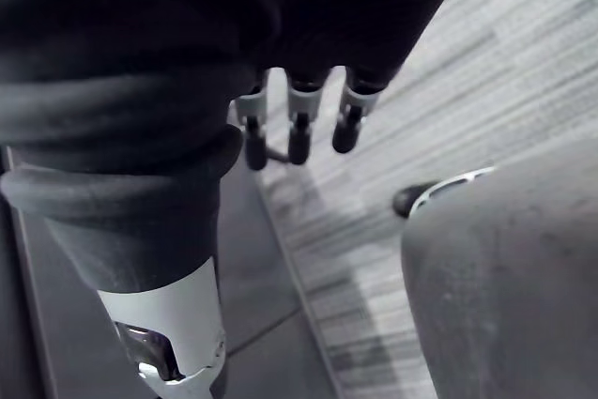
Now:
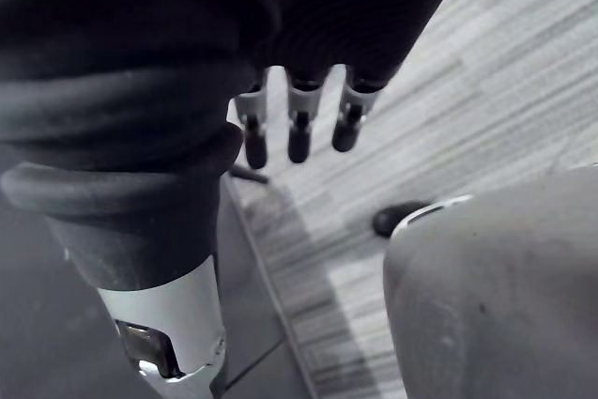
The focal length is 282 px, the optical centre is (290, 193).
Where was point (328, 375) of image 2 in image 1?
[343, 351]
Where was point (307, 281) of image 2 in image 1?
[325, 259]
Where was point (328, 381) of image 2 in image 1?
[343, 356]
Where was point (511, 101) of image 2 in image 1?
[546, 76]
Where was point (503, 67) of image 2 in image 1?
[539, 39]
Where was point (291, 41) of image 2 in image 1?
on the gripper
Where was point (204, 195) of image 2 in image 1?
on the gripper
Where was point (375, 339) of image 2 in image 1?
[391, 318]
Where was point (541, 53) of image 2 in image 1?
[579, 25]
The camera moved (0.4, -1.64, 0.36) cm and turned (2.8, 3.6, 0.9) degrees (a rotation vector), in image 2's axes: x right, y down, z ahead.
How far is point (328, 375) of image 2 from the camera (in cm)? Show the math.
In image 1: (343, 351)
Lens distortion: small
Without the rotation = (343, 351) rotated by (-2.8, -3.6, -0.9) degrees = (329, 367)
Parallax in y = 367 - 375 = -8 px, too small to triangulate
Depth by eye ≈ 63.0 cm
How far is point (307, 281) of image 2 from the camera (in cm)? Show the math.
In image 1: (325, 259)
Lens distortion: small
Without the rotation = (325, 259) rotated by (-2.8, -3.6, -0.9) degrees = (309, 273)
Parallax in y = 273 - 281 = -8 px, too small to triangulate
Depth by eye ≈ 65.5 cm
